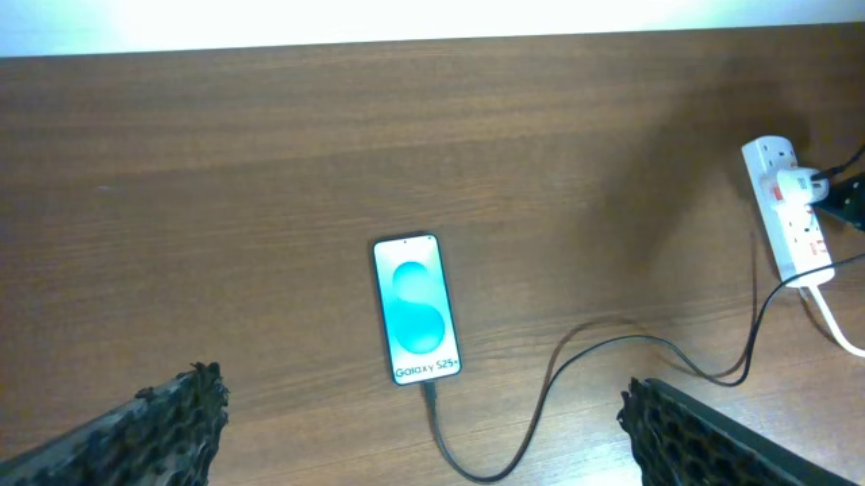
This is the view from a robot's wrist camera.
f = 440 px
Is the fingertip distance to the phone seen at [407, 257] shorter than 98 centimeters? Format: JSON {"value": true}
